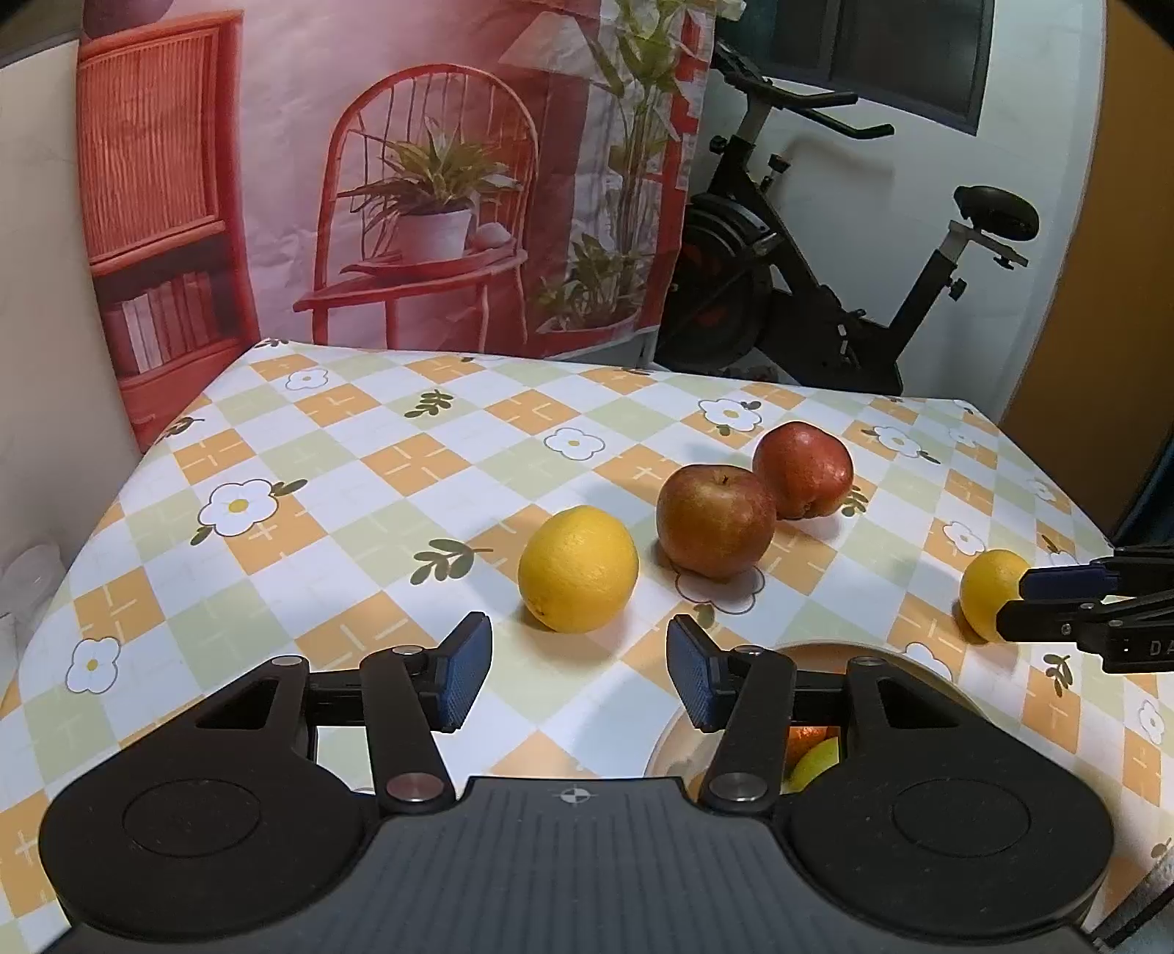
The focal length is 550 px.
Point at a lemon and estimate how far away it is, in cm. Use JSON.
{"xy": [578, 569], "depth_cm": 23.7}
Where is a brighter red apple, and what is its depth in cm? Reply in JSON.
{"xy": [804, 470], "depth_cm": 32.7}
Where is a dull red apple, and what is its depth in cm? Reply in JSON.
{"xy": [716, 520], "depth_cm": 27.3}
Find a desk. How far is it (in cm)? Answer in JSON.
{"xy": [353, 470], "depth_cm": 34.6}
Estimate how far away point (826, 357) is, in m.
1.231
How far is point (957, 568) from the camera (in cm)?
33.3
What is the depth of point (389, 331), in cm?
83.4
